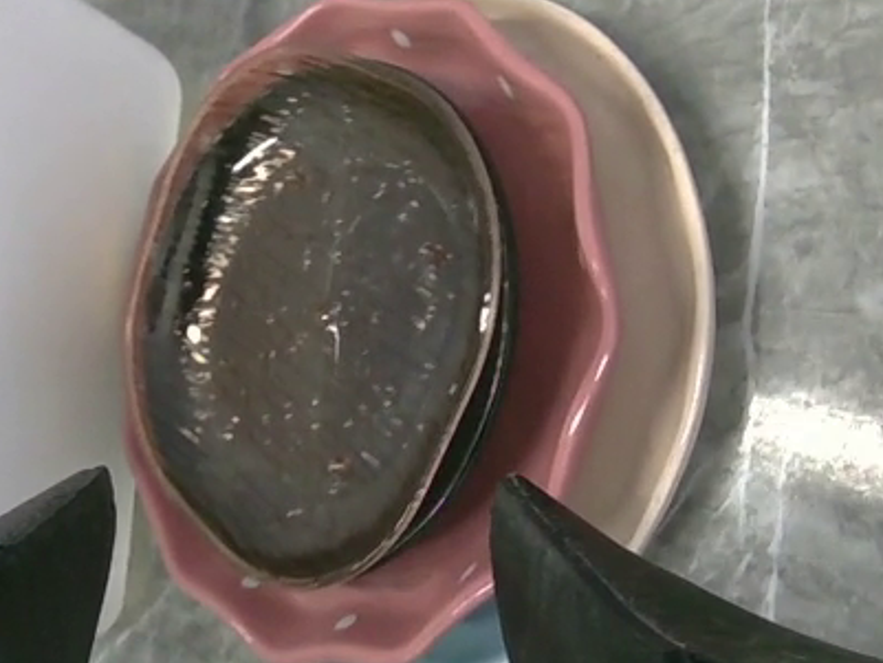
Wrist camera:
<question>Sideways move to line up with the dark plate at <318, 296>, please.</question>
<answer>Right 0.2 cm.</answer>
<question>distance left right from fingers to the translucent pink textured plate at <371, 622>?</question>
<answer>Right 1.7 cm.</answer>
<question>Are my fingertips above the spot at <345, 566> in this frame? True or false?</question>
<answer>True.</answer>
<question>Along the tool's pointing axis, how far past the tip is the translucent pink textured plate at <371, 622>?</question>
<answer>2.2 cm.</answer>
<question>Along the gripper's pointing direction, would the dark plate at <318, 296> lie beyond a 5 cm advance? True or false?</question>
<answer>True.</answer>
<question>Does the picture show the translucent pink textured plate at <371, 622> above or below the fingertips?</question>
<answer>Below.</answer>
